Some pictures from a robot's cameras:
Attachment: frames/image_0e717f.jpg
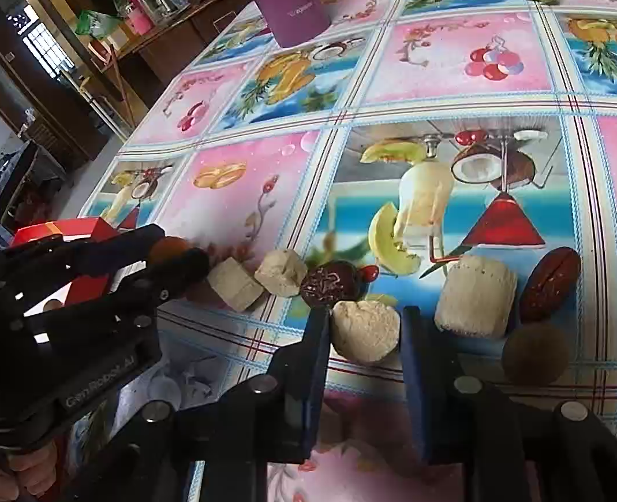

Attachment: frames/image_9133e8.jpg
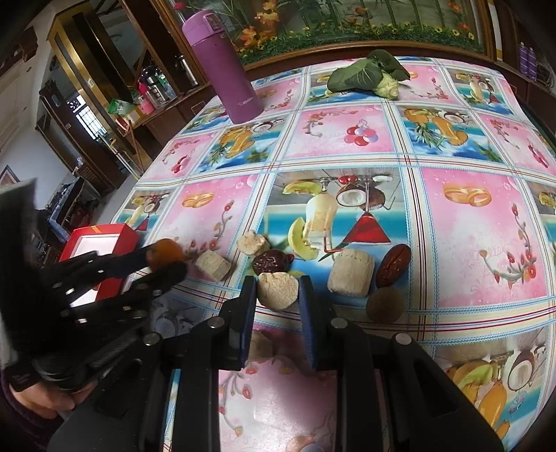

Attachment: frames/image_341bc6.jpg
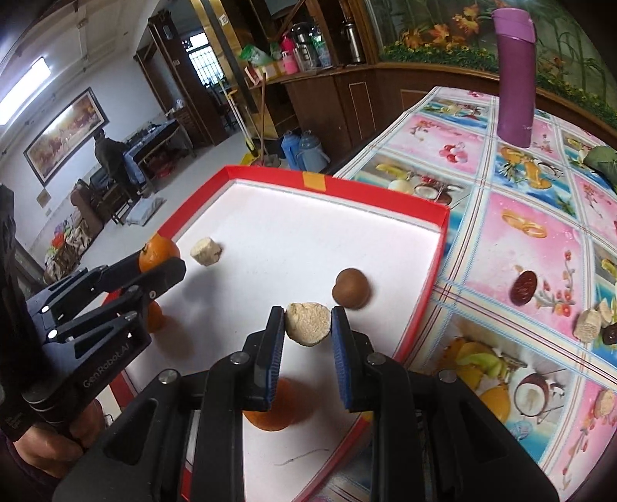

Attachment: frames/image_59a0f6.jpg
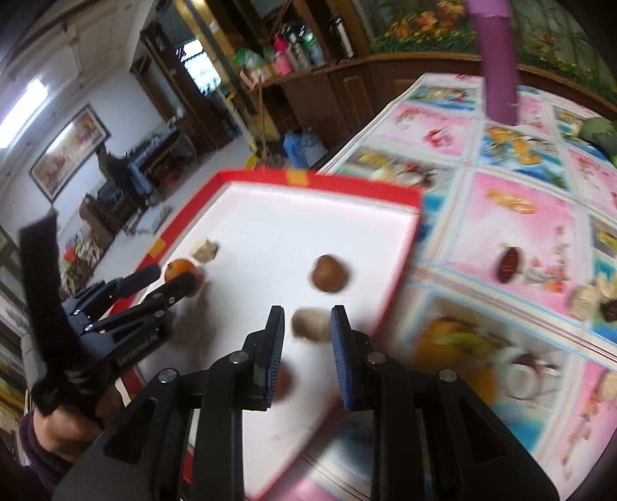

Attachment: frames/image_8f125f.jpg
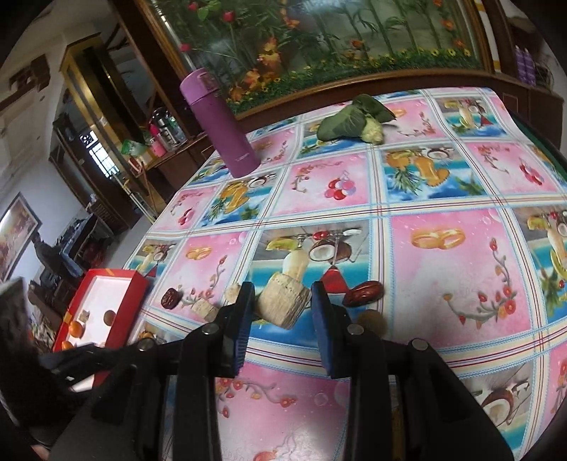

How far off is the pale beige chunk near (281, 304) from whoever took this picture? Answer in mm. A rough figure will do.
Depth: 112 millimeters.
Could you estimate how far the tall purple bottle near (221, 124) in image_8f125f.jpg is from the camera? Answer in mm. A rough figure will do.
Roughly 345 millimeters.
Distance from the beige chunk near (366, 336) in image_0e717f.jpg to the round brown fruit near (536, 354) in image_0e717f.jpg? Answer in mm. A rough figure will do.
The distance is about 57 millimeters.
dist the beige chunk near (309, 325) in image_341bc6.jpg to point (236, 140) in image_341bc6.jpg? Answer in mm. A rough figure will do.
That's roughly 3467 millimeters.
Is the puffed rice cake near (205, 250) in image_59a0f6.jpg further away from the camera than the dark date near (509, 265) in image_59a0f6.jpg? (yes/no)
Yes
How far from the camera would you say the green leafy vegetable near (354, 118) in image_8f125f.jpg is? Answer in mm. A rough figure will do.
Its depth is about 301 millimeters.
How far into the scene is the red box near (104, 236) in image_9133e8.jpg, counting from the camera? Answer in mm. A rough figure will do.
Around 282 millimeters.
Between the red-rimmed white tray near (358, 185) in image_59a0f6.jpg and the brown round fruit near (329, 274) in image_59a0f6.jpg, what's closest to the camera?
That's the brown round fruit.
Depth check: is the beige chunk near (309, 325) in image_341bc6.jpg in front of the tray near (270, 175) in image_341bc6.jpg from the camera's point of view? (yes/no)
Yes
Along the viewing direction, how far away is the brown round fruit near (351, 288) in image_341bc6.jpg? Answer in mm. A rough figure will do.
It's 142 millimeters away.
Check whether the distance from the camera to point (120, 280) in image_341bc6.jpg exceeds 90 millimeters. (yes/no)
Yes
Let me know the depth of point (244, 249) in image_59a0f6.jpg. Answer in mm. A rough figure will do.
223 millimeters, roughly.
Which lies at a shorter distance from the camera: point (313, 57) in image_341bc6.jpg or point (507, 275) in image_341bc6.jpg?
The closer one is point (507, 275) in image_341bc6.jpg.
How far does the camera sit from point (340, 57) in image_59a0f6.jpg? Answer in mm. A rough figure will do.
The camera is 1091 millimeters from point (340, 57) in image_59a0f6.jpg.
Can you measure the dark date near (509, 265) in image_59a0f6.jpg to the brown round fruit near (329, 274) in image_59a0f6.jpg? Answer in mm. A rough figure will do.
Around 130 millimeters, point to point.
